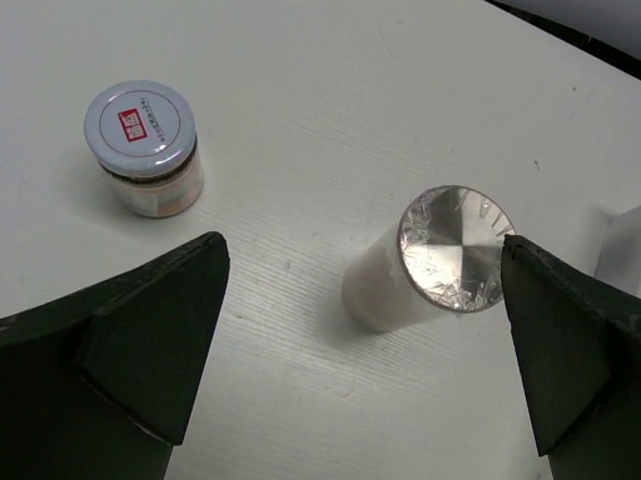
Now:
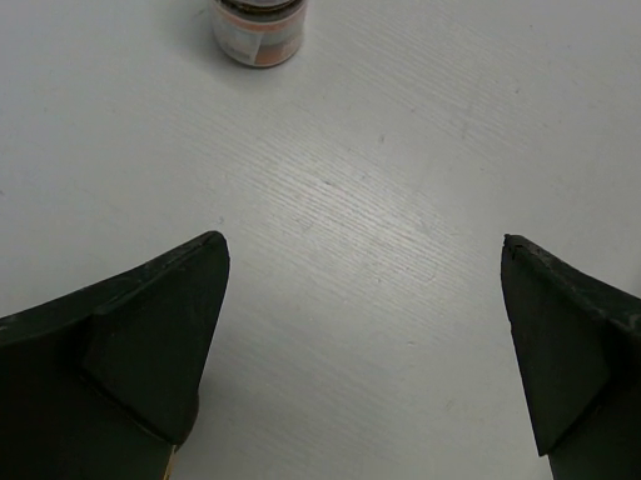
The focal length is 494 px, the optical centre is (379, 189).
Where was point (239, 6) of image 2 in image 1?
[132, 179]
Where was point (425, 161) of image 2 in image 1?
[332, 280]
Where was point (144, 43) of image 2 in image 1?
[49, 211]
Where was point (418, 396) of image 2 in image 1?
out of view
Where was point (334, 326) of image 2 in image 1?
[260, 460]
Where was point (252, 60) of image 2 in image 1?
[155, 213]
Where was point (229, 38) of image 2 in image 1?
[129, 200]
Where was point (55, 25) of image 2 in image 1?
out of view
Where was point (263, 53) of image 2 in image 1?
[163, 207]
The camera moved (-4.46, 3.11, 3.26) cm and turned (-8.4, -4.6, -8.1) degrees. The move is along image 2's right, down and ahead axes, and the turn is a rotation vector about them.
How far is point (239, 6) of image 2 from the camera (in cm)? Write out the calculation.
Same point in image 1: (132, 179)
Lens distortion: small
Without the rotation = (132, 179) rotated by (8.4, 4.6, 8.1) degrees = (184, 76)
Shift in y = 76 − 6 = 70 px
Pixels from centre = 76 − 189 = -113 px
Depth = (focal length × move down − pixels from centre × move ahead) / shift = (494 × 3.11 − (-113) × 3.26) / 70 = (1536.34 − (-368.38)) / 70 = 1904.72 / 70 = 27.2 cm
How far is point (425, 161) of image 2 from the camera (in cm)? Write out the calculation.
Same point in image 1: (332, 280)
Lens distortion: small
Without the rotation = (332, 280) rotated by (8.4, 4.6, 8.1) degrees = (365, 202)
Shift in x = 365 − 425 = -60 px
Pixels from centre = 365 − 379 = -14 px
Depth = (focal length × move right − pixels from centre × move ahead) / shift = (494 × (-4.46) − (-14) × 3.26) / (-60) = (-2203.24 − (-45.64)) / (-60) = -2157.6 / (-60) = 36.0 cm
